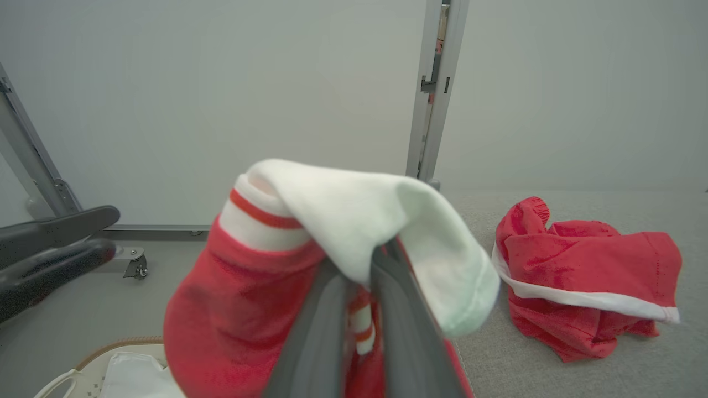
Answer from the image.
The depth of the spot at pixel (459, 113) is 66.5 centimetres.
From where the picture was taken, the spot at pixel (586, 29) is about 57.0 centimetres away.
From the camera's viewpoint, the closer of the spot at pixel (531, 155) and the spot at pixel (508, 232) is the spot at pixel (508, 232).
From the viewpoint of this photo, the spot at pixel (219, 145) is 68.7 centimetres away.
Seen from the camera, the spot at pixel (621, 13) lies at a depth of 55.3 centimetres.
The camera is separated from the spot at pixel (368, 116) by 66.2 centimetres.
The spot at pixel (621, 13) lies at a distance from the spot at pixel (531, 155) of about 35.1 centimetres.
